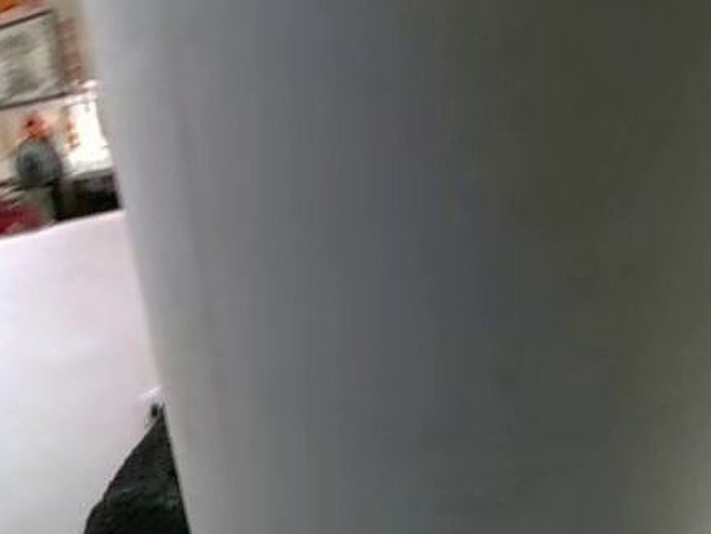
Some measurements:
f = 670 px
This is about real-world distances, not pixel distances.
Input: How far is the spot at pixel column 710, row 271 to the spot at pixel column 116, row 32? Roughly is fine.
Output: Approx. 0.05 meters
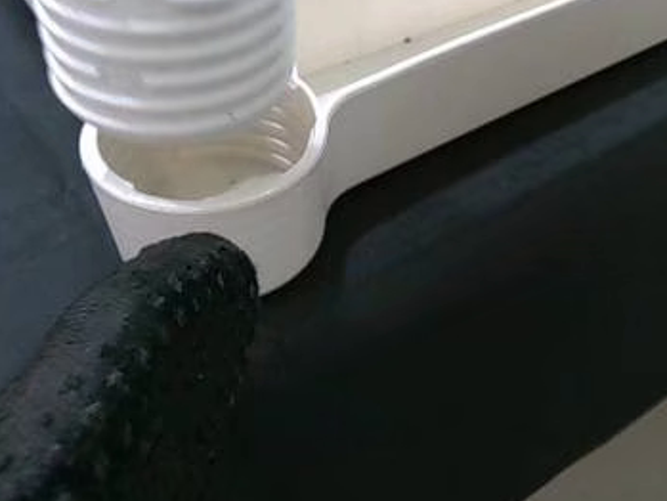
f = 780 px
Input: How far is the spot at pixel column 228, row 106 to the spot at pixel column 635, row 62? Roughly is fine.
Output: Approx. 0.17 meters
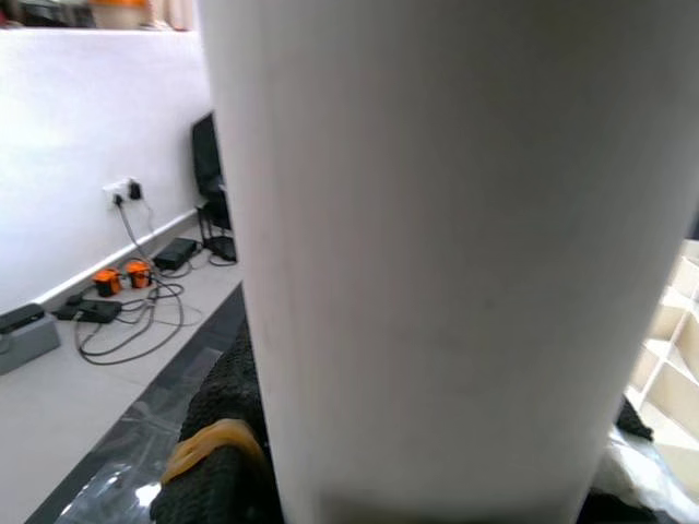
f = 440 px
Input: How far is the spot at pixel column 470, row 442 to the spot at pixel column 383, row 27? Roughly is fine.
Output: Approx. 0.05 meters
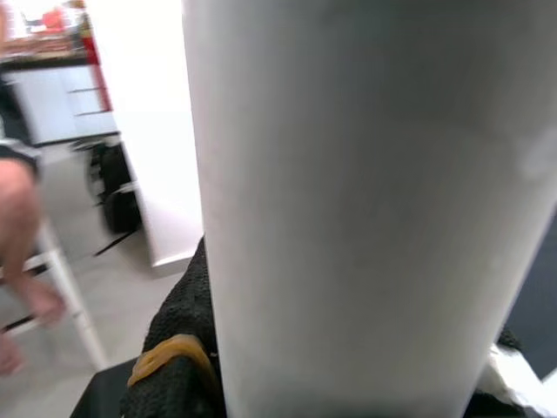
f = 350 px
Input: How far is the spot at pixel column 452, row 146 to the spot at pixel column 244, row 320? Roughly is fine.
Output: Approx. 0.04 meters
